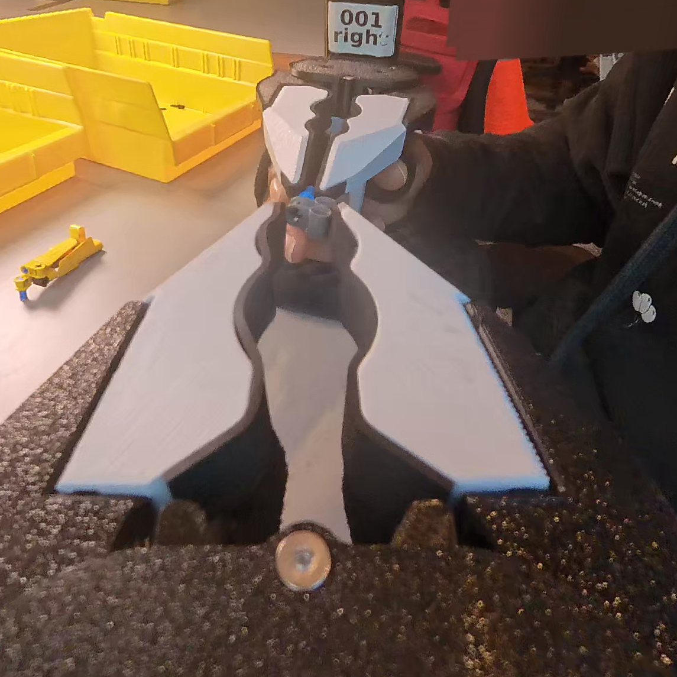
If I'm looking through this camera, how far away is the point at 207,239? 38.5 centimetres
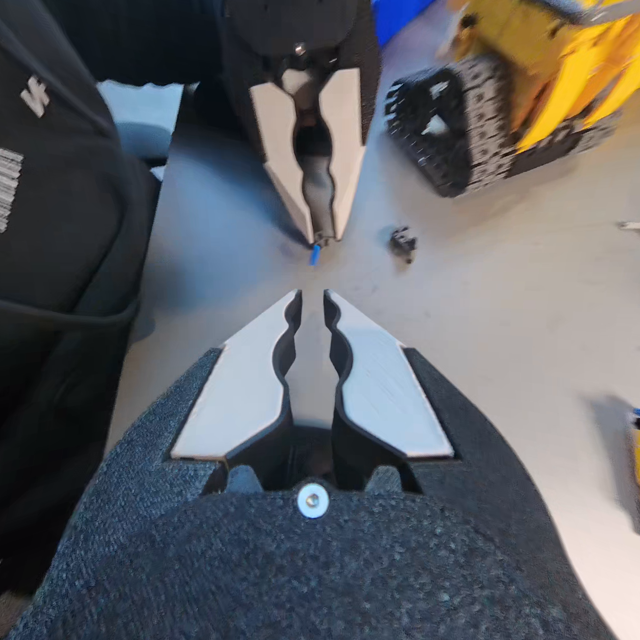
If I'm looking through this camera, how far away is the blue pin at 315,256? 21.8 centimetres
